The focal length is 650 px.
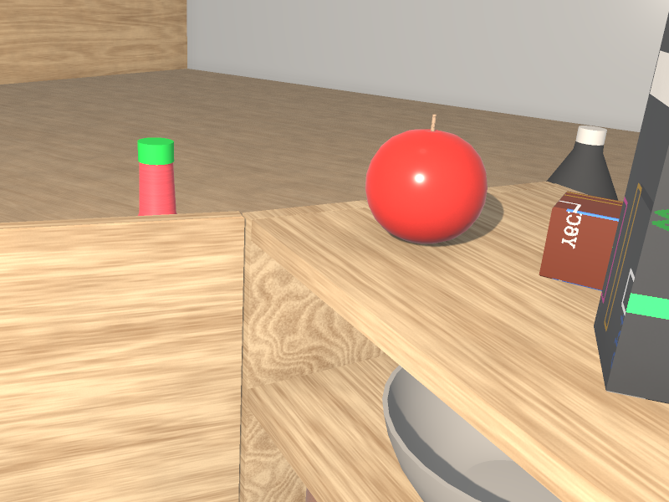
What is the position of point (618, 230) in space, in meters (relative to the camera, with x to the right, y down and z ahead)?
(0.131, -0.009, 0.301)

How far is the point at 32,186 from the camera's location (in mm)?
1415

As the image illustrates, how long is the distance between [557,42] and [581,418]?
9.064 ft

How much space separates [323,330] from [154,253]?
0.146 m

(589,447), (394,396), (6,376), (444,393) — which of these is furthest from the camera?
(6,376)

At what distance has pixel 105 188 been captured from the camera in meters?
1.436

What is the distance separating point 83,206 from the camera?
1314mm

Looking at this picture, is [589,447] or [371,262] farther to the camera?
[371,262]

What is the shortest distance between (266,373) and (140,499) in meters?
0.137

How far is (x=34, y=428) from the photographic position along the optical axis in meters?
0.446

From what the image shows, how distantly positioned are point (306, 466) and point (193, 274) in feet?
0.484

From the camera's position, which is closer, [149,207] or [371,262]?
[371,262]

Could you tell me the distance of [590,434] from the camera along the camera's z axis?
0.792 feet

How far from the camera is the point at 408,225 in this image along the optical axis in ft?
1.288

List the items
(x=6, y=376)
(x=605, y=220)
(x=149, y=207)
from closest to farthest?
(x=605, y=220) < (x=6, y=376) < (x=149, y=207)

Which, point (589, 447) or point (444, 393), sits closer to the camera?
point (589, 447)

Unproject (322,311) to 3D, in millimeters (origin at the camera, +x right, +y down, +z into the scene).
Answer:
(-9, 46, 499)

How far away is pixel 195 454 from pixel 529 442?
0.330 metres

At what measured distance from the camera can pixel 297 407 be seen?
0.472m

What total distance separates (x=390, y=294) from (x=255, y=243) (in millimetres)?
130

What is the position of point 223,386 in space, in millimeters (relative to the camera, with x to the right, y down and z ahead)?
(-83, 101, 489)

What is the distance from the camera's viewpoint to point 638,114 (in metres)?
2.652

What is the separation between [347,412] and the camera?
0.470 m
